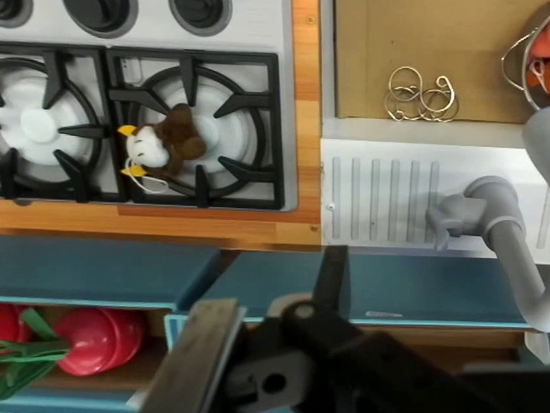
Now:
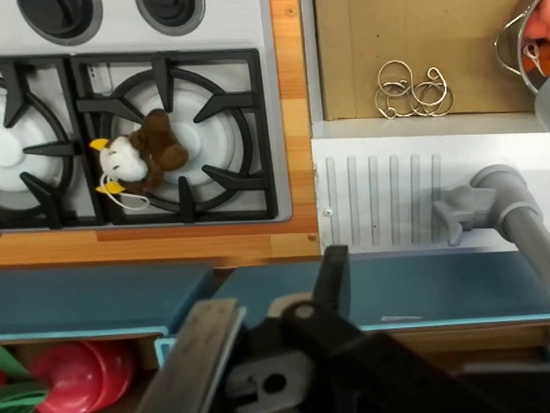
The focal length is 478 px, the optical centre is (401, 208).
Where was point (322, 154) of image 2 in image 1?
[330, 153]
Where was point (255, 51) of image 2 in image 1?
[275, 56]
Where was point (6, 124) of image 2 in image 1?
[45, 105]
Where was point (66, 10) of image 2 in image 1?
[105, 7]
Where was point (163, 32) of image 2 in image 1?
[191, 33]
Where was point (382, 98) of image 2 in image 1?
[392, 101]
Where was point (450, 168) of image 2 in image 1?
[447, 175]
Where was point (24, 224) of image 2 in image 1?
[54, 195]
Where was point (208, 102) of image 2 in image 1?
[229, 100]
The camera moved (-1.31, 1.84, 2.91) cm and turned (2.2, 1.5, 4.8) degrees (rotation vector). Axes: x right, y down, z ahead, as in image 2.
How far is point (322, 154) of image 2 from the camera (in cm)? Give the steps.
Same point in image 1: (330, 153)
Lens distortion: small
Corrected for the turn = (330, 153) rotated by (-2.2, -1.5, -4.8) degrees = (314, 178)
Disparity in y = 178 - 154 = 24 px
Pixels from centre = 178 - 208 = -30 px
Depth = (focal length * move down - pixels from centre * move ahead) / disparity = (478 * 1.84 - (-30) * 2.91) / 24 = (879.52 - (-87.3)) / 24 = 966.82 / 24 = 40.3 cm
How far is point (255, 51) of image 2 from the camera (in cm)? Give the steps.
Same point in image 1: (275, 56)
Lens distortion: small
Corrected for the turn = (275, 56) rotated by (-2.2, -1.5, -4.8) degrees = (251, 86)
Disparity in y = 86 - 51 = 35 px
Pixels from centre = 86 - 208 = -122 px
Depth = (focal length * move down - pixels from centre * move ahead) / disparity = (478 * 1.84 - (-122) * 2.91) / 35 = (879.52 - (-355.02)) / 35 = 1234.54 / 35 = 35.3 cm
